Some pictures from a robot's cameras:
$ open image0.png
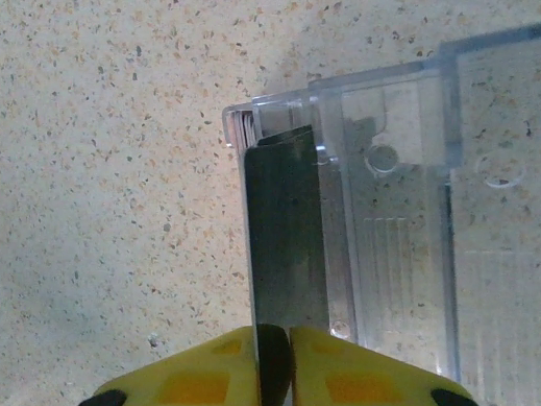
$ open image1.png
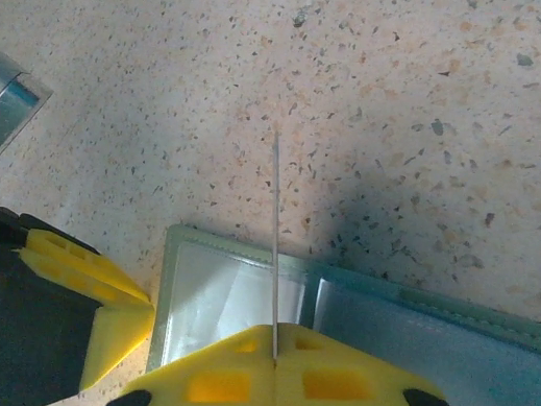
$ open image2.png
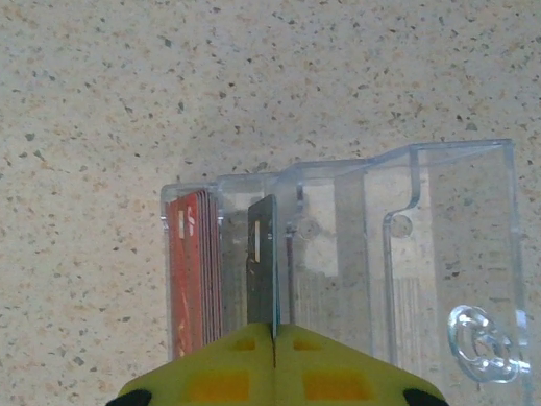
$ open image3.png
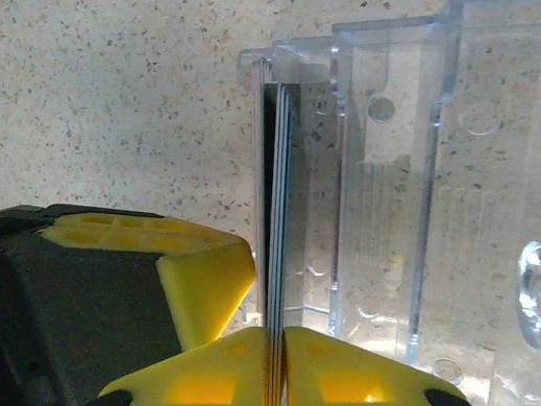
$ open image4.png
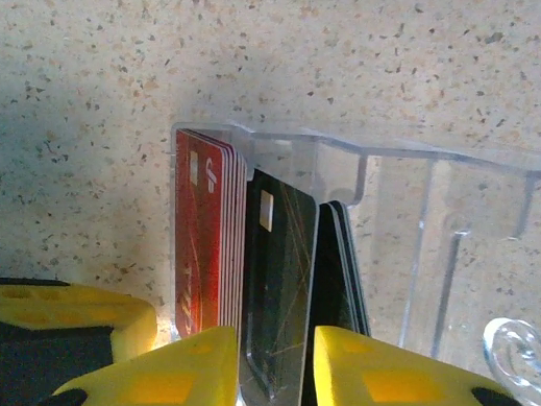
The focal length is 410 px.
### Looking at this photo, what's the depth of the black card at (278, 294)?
11.6 centimeters

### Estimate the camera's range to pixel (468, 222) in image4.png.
18.0 centimeters

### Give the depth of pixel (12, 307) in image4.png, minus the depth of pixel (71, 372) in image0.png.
-14.5 centimeters

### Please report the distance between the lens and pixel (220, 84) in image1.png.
18.0 centimeters

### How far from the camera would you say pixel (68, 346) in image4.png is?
12.4 centimeters

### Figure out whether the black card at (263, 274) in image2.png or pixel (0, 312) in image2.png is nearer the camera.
The black card at (263, 274) in image2.png

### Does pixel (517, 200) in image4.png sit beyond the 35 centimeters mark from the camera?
No

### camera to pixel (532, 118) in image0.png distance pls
12.2 centimeters

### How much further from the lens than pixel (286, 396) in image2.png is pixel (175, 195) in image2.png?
12.6 centimeters

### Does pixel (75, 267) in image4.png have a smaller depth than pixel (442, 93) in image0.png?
No

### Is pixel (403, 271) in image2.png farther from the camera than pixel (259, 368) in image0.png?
Yes

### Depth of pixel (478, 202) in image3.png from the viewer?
14.8 centimeters

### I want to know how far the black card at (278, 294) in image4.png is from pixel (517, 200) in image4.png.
12.7 centimeters

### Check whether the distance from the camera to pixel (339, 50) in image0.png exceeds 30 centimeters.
No

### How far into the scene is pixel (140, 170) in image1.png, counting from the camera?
21.1 centimeters

